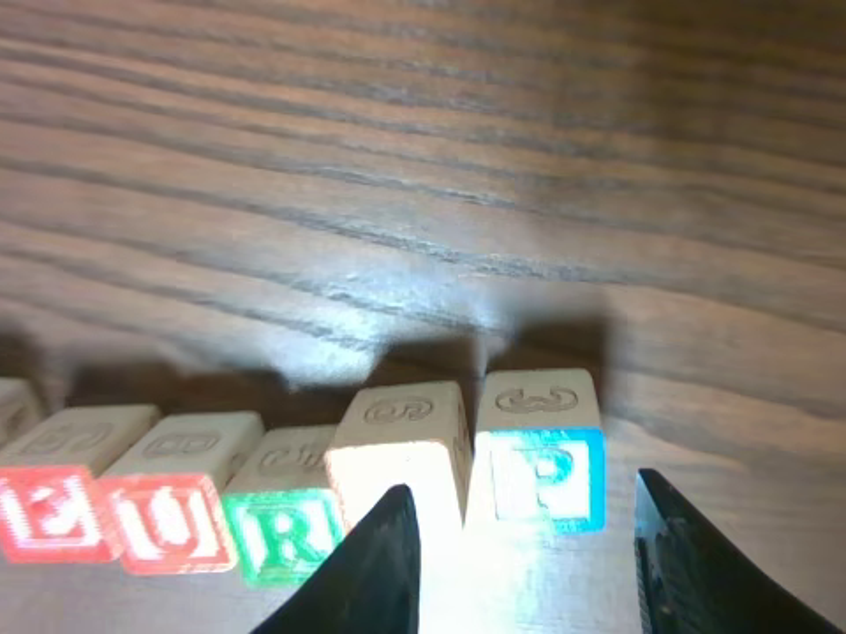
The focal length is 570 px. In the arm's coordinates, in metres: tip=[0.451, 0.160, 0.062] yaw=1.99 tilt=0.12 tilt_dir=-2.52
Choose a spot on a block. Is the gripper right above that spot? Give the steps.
Block: at (34, 485)
Spot straight below the gripper: (514, 392)
Gap right in the picture ≈ -0.120 m
Gap up in the picture ≈ -0.023 m
Picture right, in the arm's axes = (cos(yaw), sin(yaw)) = (cos(1.99), sin(1.99)) = (-0.407, 0.913)
Picture up, in the arm's axes = (-sin(yaw), cos(yaw)) = (-0.913, -0.407)
Move = gap right * picture right + gap up * picture up = -0.120 * (-0.407, 0.913) + (-0.023) * (-0.913, -0.407) = (0.070, -0.100) m
Goal = tip + move = (0.451, 0.160) + (0.070, -0.100) = (0.521, 0.060) m
Distance to move = sqrt(0.070^2 + (-0.100)^2) = 0.122 m
Lined up (within 0.02 m)? 0.122 >= 0.02, so no
